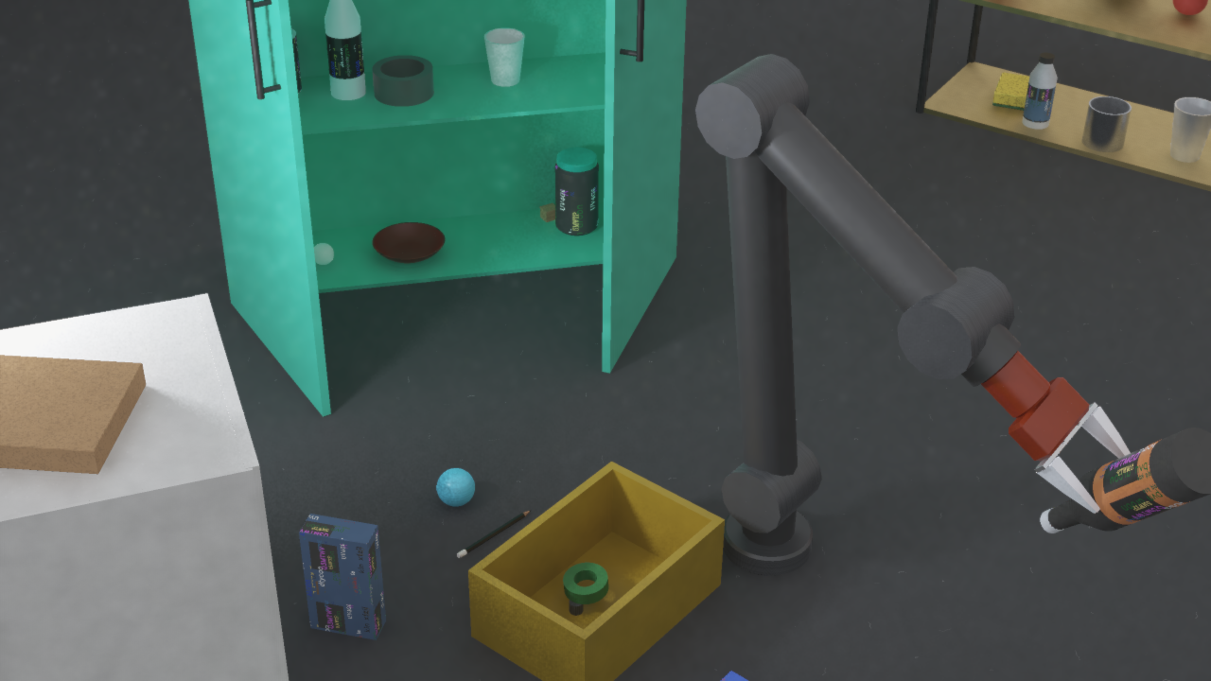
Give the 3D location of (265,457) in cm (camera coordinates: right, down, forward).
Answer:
(-52.6, 18.1, 258.6)

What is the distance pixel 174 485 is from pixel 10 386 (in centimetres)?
21.8

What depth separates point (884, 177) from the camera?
3.345 meters

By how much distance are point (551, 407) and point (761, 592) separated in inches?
20.82

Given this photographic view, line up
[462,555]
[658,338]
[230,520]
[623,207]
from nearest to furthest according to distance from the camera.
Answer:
[230,520], [462,555], [623,207], [658,338]

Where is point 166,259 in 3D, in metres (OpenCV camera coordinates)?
(-0.803, -0.148, 3.061)

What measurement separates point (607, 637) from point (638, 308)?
853 mm

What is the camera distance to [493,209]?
10.475ft

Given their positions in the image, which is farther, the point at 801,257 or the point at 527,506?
the point at 801,257

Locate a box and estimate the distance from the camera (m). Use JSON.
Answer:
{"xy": [342, 576], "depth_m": 2.207}

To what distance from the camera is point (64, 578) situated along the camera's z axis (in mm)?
1579

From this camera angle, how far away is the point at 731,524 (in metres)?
2.413

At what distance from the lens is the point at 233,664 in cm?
171.0

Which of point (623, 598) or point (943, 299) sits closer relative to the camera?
point (943, 299)

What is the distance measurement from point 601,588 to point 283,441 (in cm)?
62.7

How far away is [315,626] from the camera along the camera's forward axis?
7.462ft

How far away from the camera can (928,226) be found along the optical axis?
10.456ft

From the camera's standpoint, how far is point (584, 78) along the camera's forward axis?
9.738 feet
